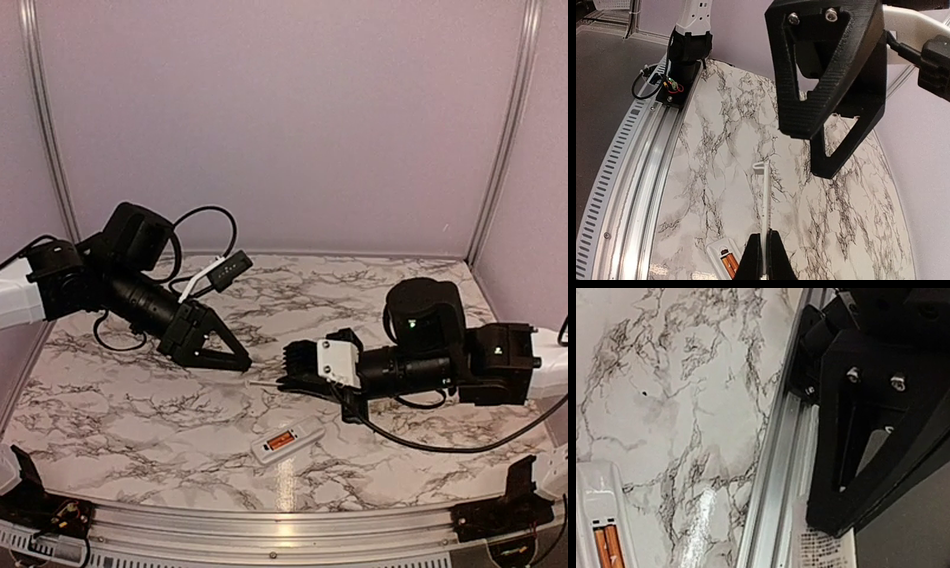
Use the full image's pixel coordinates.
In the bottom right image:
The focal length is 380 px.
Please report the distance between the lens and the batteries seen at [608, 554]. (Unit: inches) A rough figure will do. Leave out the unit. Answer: 11
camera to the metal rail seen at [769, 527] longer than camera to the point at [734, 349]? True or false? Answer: False.
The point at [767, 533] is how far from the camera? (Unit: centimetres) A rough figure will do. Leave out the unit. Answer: 40
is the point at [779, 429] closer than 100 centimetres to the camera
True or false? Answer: True.
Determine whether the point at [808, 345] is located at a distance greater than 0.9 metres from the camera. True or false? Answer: False.
